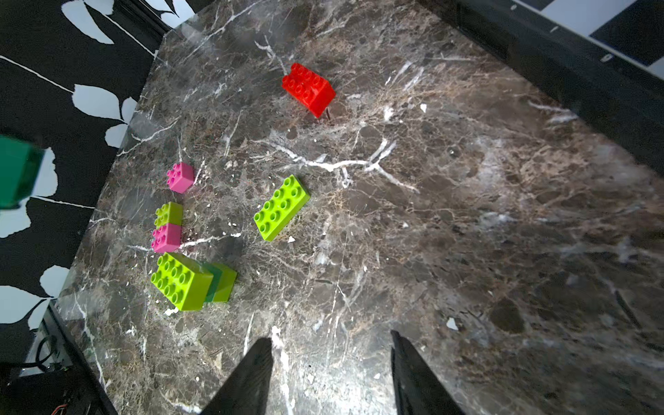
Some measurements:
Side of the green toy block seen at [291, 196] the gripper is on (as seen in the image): right
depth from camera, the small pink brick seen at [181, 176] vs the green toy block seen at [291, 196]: farther
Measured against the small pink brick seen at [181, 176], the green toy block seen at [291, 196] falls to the right in the image.
